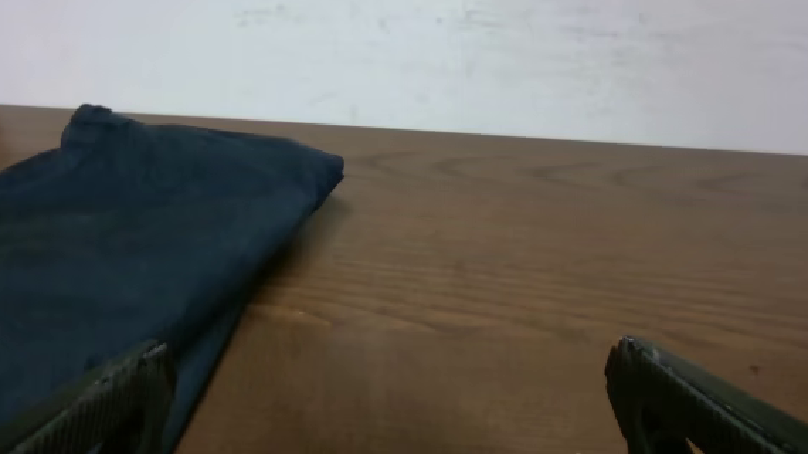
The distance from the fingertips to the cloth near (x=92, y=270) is 0.215 m.
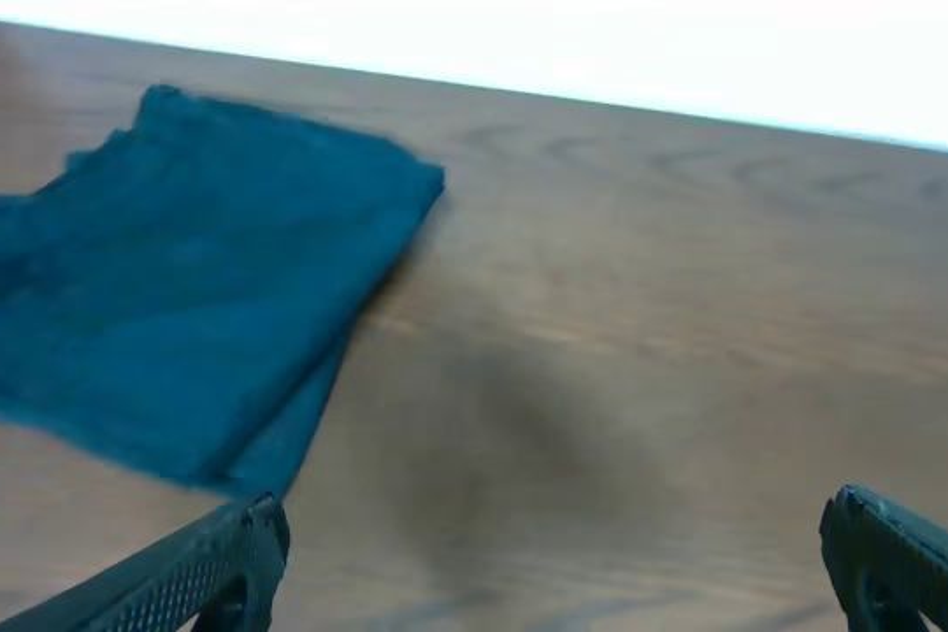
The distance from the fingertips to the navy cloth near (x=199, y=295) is 0.373 m.
